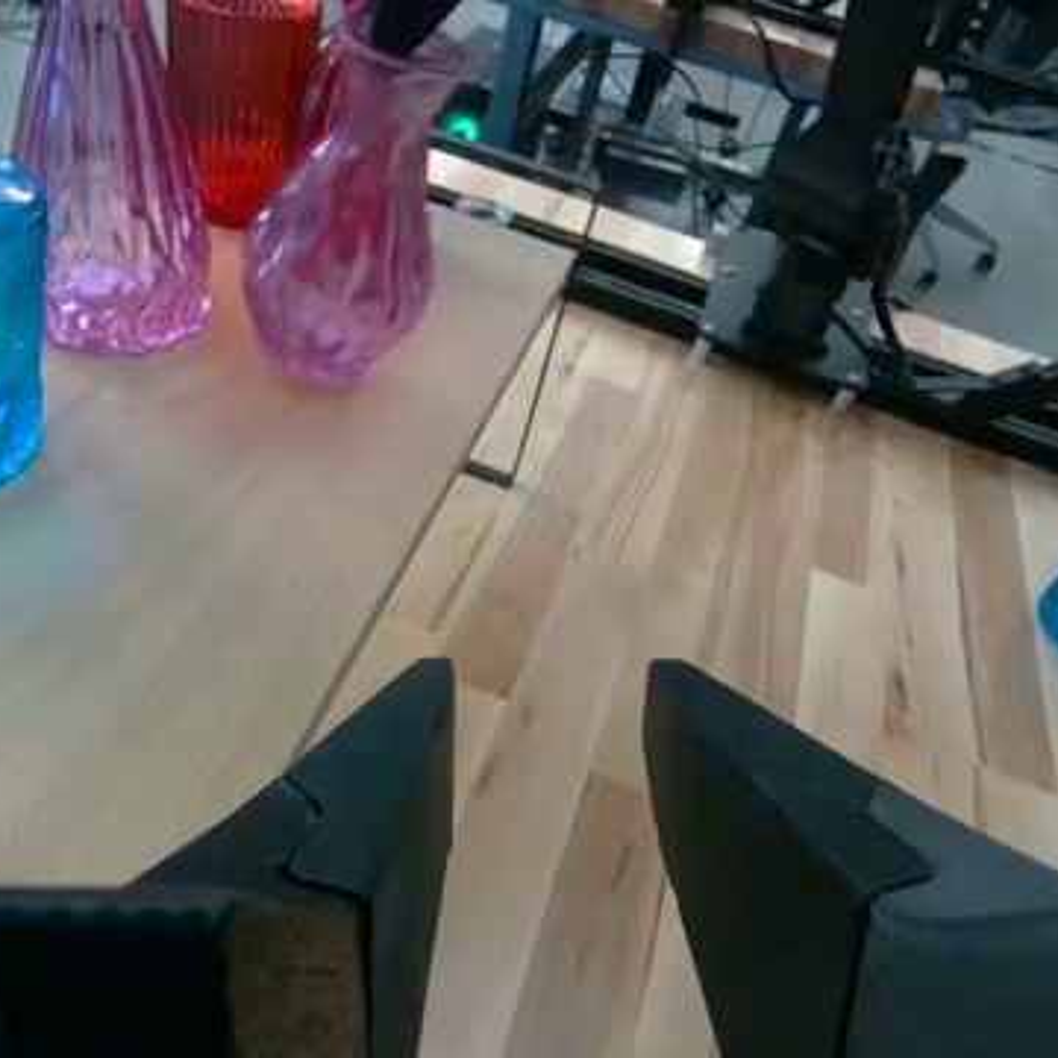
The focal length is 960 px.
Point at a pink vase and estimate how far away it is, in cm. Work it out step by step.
Location: (336, 268)
Opposite edges: (305, 377), (400, 59)
Size in pixels = sqrt((400 - 305)**2 + (377 - 59)**2) = 332 px
True size ~ 10.5 cm
Distance = focal length * true size / size in pixels = 960 * 10.5 / 332 = 30.4 cm
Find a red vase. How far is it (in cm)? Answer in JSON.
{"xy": [230, 116], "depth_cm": 37.4}
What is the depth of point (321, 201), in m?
0.28
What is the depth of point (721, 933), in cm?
8.4
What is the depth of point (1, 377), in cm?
24.8
